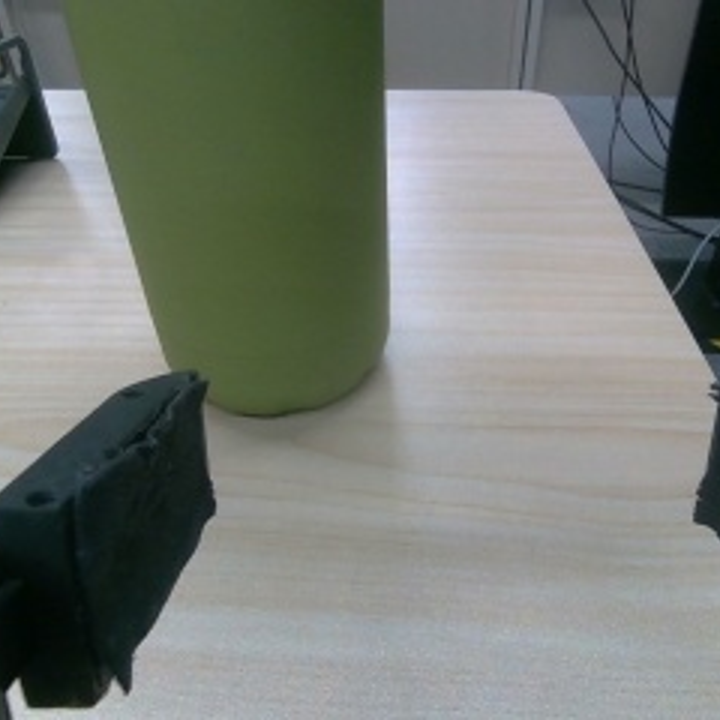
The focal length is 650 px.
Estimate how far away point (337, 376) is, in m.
0.19
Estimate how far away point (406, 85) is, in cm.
153.2
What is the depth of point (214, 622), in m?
0.14
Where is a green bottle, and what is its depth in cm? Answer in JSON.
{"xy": [232, 82], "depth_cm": 13.2}
